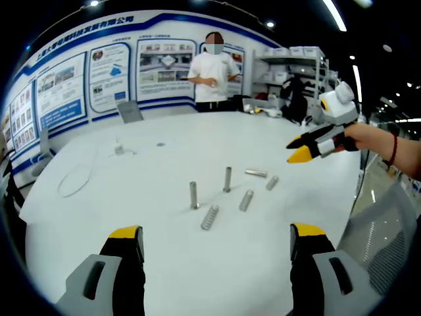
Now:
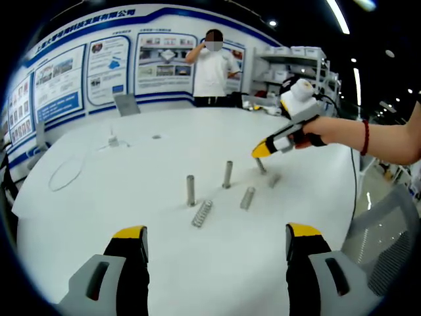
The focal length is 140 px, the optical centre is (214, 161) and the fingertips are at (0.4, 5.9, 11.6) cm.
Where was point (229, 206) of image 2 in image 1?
[229, 208]
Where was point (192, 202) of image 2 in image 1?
[195, 206]
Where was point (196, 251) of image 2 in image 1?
[199, 250]
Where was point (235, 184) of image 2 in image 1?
[234, 187]
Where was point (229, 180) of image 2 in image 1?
[229, 185]
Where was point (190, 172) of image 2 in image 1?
[192, 178]
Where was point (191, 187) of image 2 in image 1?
[193, 193]
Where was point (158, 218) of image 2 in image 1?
[163, 221]
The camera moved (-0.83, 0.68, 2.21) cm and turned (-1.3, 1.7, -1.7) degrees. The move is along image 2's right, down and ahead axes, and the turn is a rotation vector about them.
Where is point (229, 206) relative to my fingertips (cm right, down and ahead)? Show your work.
Match in image 1: (229, 208)
Lens distortion: small
Without the rotation = (229, 208) rotated by (1.3, -1.7, 1.7) degrees = (223, 205)
Parallax in x = 223 − 229 = -6 px, too small to triangulate
Depth ≈ 23.7 cm
Right of the camera ≈ 2.7 cm
Down from the camera ≈ 8.0 cm
Offset = (right, down, depth) − fingertips = (2.7, 8.0, 23.7) − (0.4, 5.9, 11.6) = (2.3, 2.1, 12.1) cm
Is that point where the fingertips would close? no
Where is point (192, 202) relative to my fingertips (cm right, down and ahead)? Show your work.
Match in image 1: (195, 206)
Lens distortion: small
Without the rotation = (195, 206) rotated by (1.3, -1.7, 1.7) degrees = (190, 202)
Parallax in x = 190 − 192 = -2 px, too small to triangulate
Depth ≈ 22.9 cm
Right of the camera ≈ -3.7 cm
Down from the camera ≈ 7.0 cm
Offset = (right, down, depth) − fingertips = (-3.7, 7.0, 22.9) − (0.4, 5.9, 11.6) = (-4.1, 1.1, 11.3) cm
Is that point where the fingertips would close? no
